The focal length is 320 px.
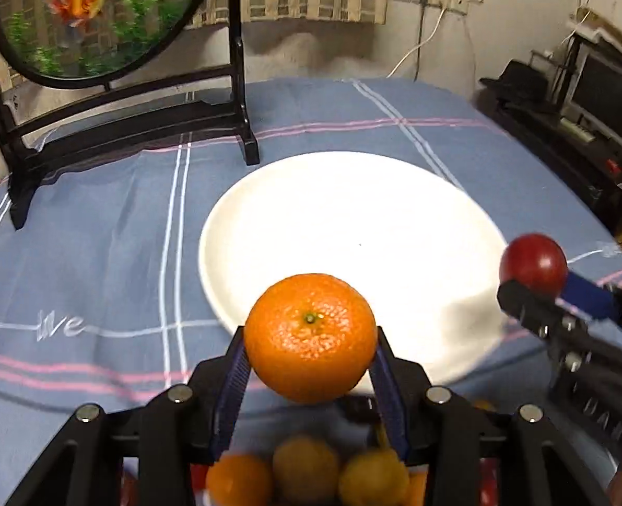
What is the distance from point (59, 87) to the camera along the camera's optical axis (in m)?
0.26

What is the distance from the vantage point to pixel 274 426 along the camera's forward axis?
0.581 feet

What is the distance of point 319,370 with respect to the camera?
0.292 ft

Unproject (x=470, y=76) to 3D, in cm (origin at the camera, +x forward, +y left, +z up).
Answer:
(104.3, -64.9, 71.4)

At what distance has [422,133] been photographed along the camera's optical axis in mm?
411

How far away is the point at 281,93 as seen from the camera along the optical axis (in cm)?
49.7

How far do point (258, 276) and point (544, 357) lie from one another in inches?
9.69

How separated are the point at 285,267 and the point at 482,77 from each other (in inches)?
51.59

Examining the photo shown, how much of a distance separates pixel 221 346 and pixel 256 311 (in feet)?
0.42

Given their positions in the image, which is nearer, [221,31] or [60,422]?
[60,422]

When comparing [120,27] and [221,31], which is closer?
[120,27]

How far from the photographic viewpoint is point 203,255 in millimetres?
223

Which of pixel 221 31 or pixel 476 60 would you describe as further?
pixel 476 60

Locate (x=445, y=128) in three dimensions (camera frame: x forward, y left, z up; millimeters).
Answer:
(426, -203, 187)

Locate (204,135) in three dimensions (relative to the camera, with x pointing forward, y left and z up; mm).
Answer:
(417, 151, 166)

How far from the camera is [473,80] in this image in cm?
106.0

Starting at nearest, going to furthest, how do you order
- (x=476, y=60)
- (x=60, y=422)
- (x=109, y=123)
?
1. (x=60, y=422)
2. (x=109, y=123)
3. (x=476, y=60)

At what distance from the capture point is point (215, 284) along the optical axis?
212 mm

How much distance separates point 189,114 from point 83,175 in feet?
0.56

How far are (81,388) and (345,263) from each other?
22.8 cm

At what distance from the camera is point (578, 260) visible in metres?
0.26

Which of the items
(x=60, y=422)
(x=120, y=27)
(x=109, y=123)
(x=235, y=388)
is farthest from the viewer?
(x=109, y=123)

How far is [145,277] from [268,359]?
0.652ft
